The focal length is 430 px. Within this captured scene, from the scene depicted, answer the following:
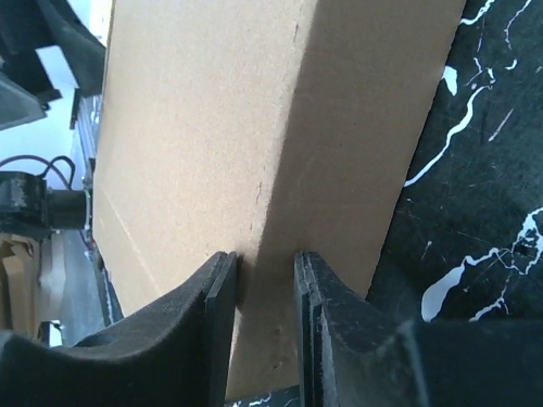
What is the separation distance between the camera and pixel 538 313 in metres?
0.120

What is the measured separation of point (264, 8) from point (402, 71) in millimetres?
50

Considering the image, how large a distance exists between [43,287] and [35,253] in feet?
0.279

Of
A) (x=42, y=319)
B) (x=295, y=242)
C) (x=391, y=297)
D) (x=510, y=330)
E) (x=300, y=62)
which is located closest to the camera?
(x=510, y=330)

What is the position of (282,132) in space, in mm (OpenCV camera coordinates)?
(4, -21, 130)

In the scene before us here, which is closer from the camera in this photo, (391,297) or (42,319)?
(391,297)

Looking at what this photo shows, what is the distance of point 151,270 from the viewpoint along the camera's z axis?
233mm

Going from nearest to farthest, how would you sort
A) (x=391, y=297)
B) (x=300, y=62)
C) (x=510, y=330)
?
(x=510, y=330) < (x=300, y=62) < (x=391, y=297)

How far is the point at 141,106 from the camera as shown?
0.859 ft

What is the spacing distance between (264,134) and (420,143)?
0.062 metres

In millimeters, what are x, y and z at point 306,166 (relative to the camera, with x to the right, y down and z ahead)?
(11, -12, 137)

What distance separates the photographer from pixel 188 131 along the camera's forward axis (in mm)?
194

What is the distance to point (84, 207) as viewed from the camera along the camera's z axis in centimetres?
64.9

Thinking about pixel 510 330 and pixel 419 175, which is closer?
pixel 510 330

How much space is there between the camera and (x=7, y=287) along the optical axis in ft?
3.135

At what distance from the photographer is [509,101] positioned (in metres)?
0.130

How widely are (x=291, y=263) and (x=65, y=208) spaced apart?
22.71 inches

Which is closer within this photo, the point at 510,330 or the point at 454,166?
the point at 510,330

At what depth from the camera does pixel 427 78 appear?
0.148 meters

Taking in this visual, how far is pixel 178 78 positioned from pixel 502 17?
0.140 m

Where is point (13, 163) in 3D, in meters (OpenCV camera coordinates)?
(-0.533, -0.083, 0.901)

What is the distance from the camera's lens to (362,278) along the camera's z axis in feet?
0.562

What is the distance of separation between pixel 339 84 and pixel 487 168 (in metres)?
0.055
